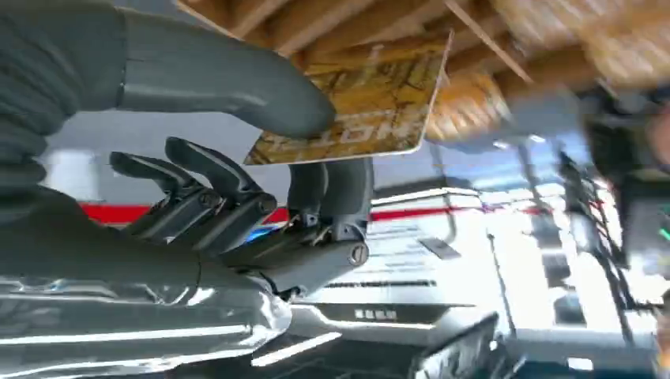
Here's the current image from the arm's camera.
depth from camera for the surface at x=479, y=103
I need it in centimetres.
18.0 centimetres

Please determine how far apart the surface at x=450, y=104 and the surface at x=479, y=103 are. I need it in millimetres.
14 millimetres

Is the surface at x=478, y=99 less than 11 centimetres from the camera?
No

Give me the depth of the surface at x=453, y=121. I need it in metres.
0.186 metres

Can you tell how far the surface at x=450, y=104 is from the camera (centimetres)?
18.5 centimetres

